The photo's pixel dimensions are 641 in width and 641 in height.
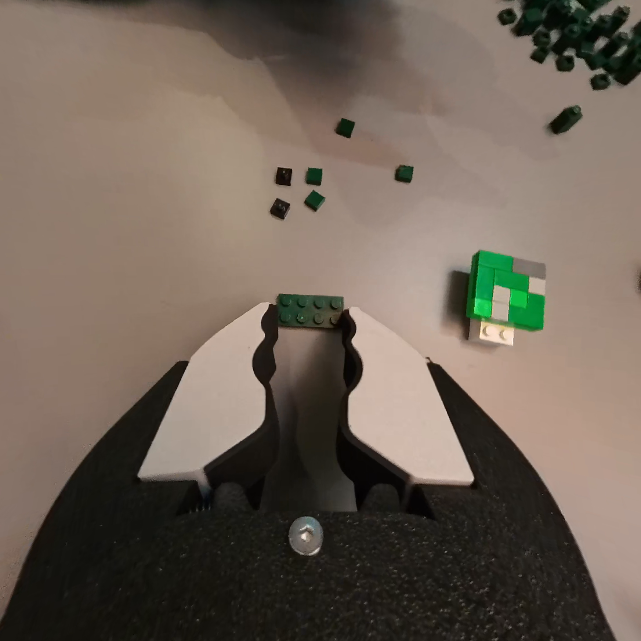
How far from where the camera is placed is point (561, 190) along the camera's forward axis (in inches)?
6.79

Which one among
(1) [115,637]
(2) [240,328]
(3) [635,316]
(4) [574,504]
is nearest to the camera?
(1) [115,637]

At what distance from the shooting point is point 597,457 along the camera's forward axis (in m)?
0.14

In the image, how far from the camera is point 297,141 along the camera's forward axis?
0.17 metres

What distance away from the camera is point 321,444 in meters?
0.14

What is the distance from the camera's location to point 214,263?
14.9 cm

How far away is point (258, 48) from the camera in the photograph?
178 millimetres

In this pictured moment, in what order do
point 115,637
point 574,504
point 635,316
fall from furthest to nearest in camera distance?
point 635,316
point 574,504
point 115,637

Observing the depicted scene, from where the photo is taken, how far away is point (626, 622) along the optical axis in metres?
0.13

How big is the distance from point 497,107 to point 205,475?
234mm

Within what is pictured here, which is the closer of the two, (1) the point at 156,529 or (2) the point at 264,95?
(1) the point at 156,529

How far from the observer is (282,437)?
0.439 ft

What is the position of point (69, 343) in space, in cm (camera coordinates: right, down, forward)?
(-12.0, 1.1, 13.5)

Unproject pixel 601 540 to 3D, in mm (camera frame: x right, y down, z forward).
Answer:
(126, 100, 135)

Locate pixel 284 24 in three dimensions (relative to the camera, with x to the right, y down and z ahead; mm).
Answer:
(-23, -176, 183)

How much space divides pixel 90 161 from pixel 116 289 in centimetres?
7.3

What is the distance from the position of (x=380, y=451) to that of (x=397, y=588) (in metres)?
0.03

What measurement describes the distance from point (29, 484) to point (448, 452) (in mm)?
171

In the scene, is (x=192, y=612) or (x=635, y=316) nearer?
(x=192, y=612)

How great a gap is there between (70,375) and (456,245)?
0.20 metres

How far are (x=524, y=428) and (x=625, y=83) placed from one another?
21.4cm

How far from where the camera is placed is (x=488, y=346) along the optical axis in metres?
0.15

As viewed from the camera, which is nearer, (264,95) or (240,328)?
(240,328)
